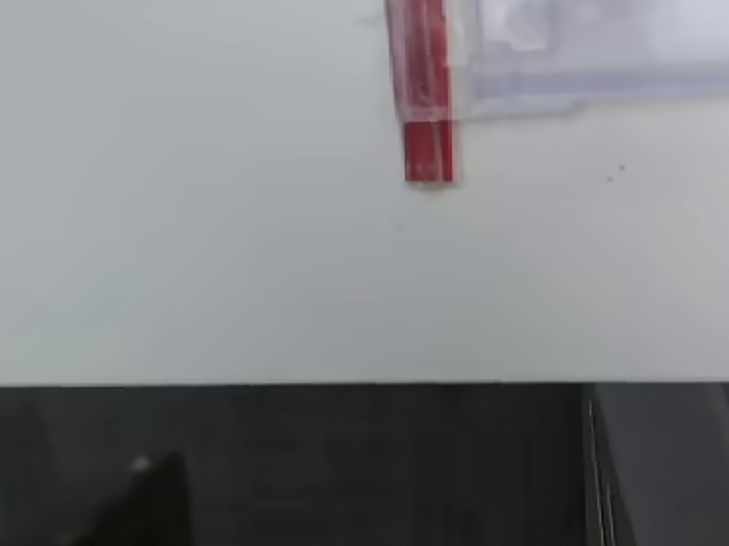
Q: Work out how much the end effector should move sideways and vertically to point at the red strip. (in cm)
A: 1.8 left / 2.2 up
Q: How far forward, along the gripper's axis, is the red strip from the tips of the jaws, in cm? Number only.
A: 9.5
